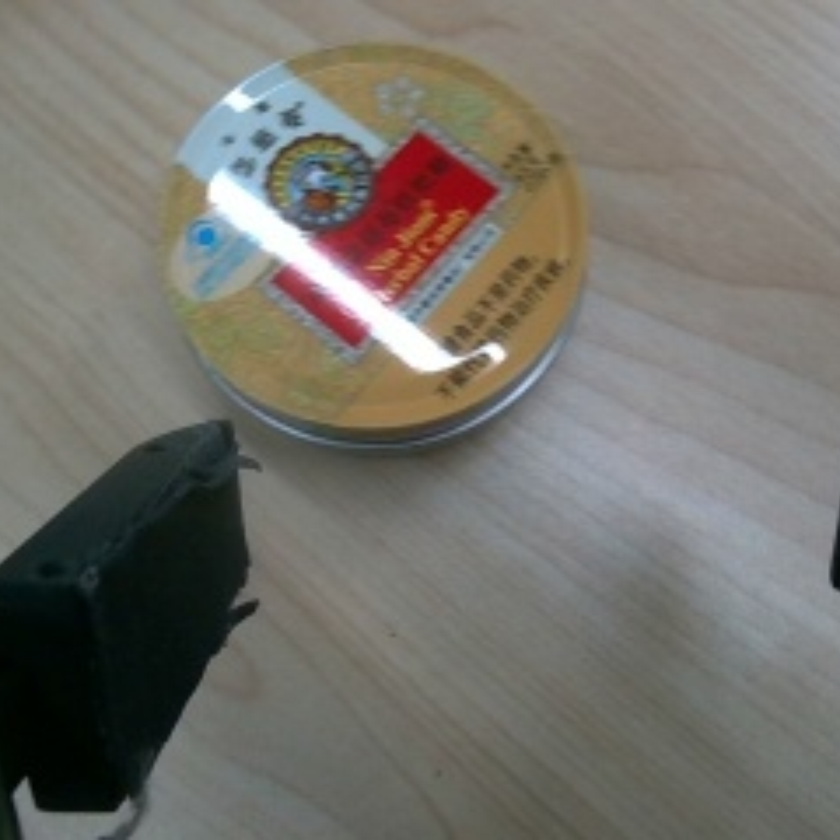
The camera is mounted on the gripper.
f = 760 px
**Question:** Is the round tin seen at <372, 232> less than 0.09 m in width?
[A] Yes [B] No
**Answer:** A

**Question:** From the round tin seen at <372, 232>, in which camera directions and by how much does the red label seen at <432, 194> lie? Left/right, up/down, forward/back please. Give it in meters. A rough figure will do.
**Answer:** Right by 0.01 m, up by 0.01 m and forward by 0.00 m.

